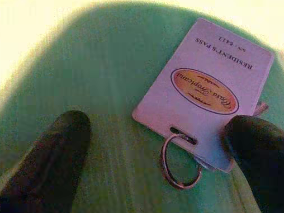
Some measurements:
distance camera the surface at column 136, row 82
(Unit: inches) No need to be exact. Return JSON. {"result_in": 5}
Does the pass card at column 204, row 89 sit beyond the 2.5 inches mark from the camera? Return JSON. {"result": true}
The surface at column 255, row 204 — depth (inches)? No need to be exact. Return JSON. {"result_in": 4}
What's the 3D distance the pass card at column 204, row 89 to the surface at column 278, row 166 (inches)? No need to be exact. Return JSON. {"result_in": 2}
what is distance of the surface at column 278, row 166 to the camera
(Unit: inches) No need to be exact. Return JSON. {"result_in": 3}
